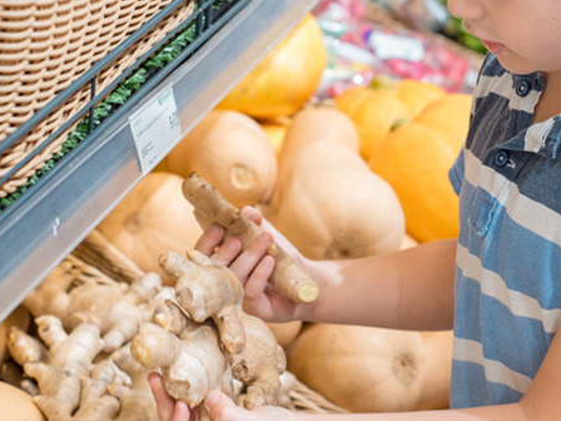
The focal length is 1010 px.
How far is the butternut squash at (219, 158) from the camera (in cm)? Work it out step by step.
Edge pixels: (179, 142), (273, 189)
Real span ≈ 14.6 cm
Span in the image = √((273 − 179)² + (189 − 142)²) = 105 px
Depth = focal length × real span ÷ span in the image = 1010 × 14.6 ÷ 105 = 140.4 cm
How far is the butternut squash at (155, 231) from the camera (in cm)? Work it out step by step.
Edge pixels: (181, 177), (115, 248)
Real span ≈ 12.5 cm
Span in the image = √((181 − 115)² + (248 − 177)²) = 97 px
Depth = focal length × real span ÷ span in the image = 1010 × 12.5 ÷ 97 = 130.2 cm
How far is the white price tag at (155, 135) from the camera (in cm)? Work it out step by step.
Edge pixels: (171, 86), (144, 174)
Real span ≈ 7.9 cm
Span in the image = √((171 − 144)² + (174 − 86)²) = 92 px
Depth = focal length × real span ÷ span in the image = 1010 × 7.9 ÷ 92 = 86.7 cm
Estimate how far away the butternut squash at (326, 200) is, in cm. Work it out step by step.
Edge pixels: (263, 211), (403, 212)
Real span ≈ 18.6 cm
Span in the image = √((403 − 263)² + (212 − 211)²) = 140 px
Depth = focal length × real span ÷ span in the image = 1010 × 18.6 ÷ 140 = 134.2 cm
